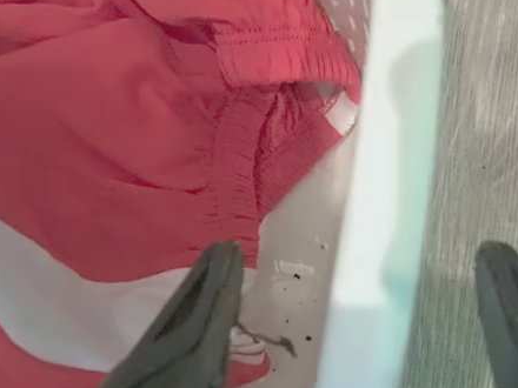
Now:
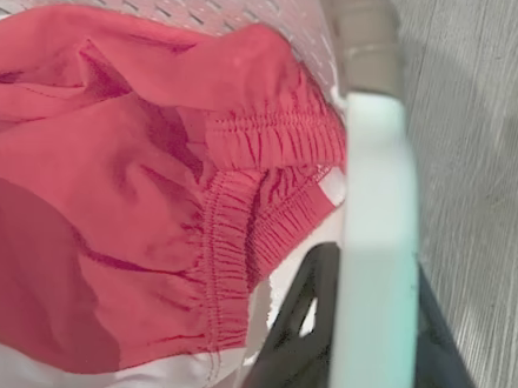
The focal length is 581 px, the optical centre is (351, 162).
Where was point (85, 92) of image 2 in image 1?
moved
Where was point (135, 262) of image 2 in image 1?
moved
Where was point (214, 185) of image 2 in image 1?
moved
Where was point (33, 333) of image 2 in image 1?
moved
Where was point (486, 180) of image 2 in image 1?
[479, 139]
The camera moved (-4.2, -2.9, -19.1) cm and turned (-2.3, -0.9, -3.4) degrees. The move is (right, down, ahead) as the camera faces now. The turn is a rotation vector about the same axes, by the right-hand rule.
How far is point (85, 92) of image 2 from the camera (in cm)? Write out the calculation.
Match in image 1: it moved, so can't triangulate
Depth ≈ 17.9 cm
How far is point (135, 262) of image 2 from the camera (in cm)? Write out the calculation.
Match in image 1: it moved, so can't triangulate
Depth ≈ 17.6 cm
